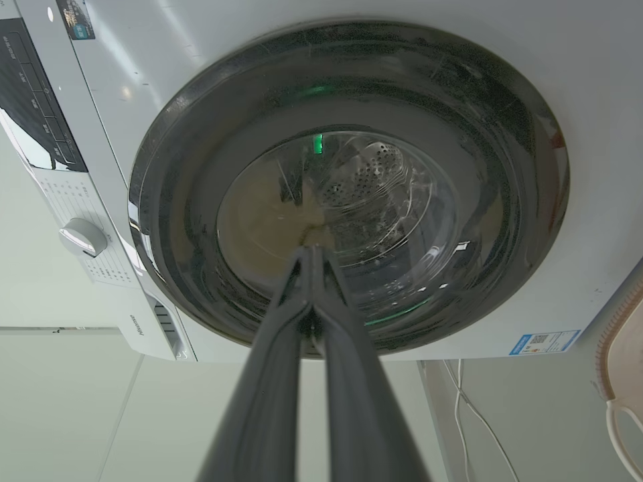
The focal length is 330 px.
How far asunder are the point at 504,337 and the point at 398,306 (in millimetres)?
216

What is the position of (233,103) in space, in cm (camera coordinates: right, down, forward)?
(-7.9, -12.4, 29.2)

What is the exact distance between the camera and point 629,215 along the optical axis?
17.29 inches

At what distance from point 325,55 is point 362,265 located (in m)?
0.311

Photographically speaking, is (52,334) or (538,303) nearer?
(538,303)

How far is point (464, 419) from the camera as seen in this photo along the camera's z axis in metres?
1.137

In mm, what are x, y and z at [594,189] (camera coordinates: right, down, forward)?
(332, -63, 408)

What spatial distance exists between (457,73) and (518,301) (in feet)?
1.273

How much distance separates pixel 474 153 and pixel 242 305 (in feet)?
1.157

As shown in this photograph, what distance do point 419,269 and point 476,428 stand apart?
856mm

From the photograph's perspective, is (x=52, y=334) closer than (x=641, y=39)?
No

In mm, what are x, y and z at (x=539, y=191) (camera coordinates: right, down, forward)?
(229, -53, 355)

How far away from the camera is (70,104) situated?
13.77 inches

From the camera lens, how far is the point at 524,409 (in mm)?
815

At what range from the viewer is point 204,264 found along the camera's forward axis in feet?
1.385

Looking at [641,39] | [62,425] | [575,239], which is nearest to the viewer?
[641,39]

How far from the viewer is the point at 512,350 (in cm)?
60.9

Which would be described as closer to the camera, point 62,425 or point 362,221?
point 362,221

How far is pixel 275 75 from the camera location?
27.8cm

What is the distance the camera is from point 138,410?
1.316 m

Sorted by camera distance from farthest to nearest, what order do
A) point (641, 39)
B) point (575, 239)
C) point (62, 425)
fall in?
1. point (62, 425)
2. point (575, 239)
3. point (641, 39)

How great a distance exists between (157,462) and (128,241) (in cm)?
115.1

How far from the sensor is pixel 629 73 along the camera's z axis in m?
0.328
